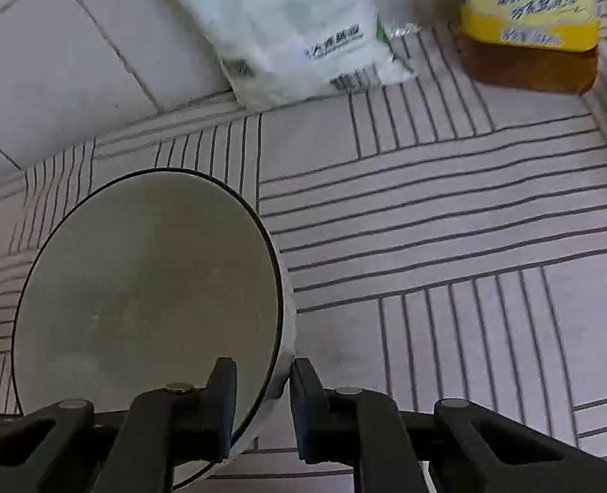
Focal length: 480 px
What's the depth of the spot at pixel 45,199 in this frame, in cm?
Approximately 31.4 cm.
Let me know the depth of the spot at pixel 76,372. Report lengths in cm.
The camera is 16.9 cm from the spot at pixel 76,372.
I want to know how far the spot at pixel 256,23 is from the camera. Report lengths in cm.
The depth is 21.8 cm.
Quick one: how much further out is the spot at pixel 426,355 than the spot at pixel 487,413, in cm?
It's 9.8 cm deeper.
